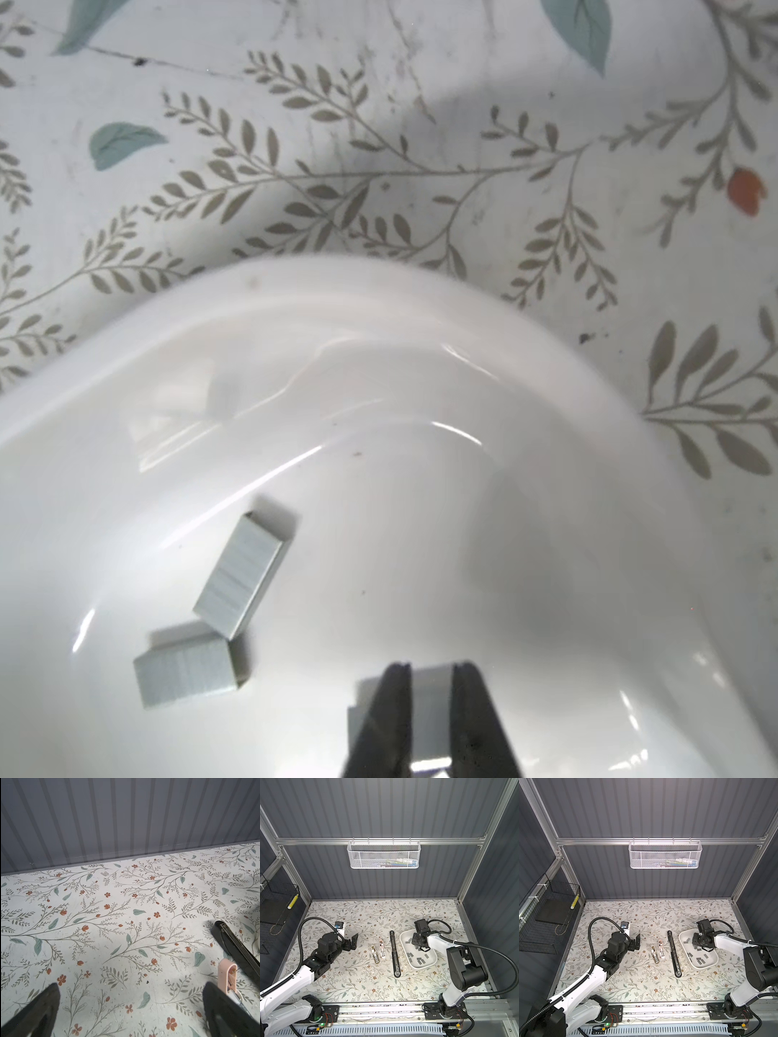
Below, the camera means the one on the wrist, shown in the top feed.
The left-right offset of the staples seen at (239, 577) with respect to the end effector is 0.05m to the left.
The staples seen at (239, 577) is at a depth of 0.12m.
